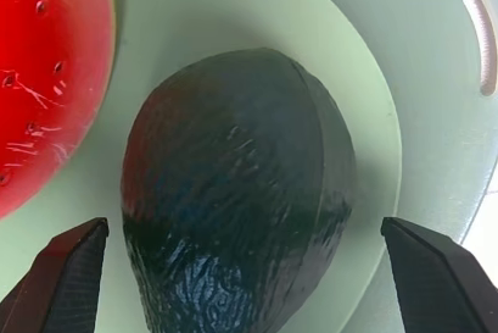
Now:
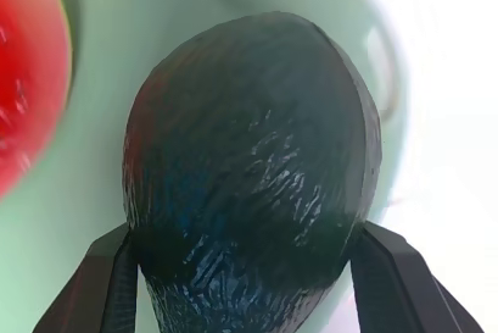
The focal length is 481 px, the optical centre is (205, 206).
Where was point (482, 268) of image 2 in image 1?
out of view
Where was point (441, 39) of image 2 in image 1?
out of view
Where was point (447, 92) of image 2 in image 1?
out of view
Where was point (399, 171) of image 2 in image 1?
out of view
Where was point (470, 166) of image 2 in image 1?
out of view
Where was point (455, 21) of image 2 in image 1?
out of view
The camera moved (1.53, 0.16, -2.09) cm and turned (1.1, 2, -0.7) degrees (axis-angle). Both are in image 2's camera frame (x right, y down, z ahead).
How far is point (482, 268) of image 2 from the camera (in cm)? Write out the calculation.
In image 1: out of view, so can't triangulate
Estimated depth: about 16.5 cm
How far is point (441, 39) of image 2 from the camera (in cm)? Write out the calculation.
In image 1: out of view, so can't triangulate
Estimated depth: about 15.7 cm
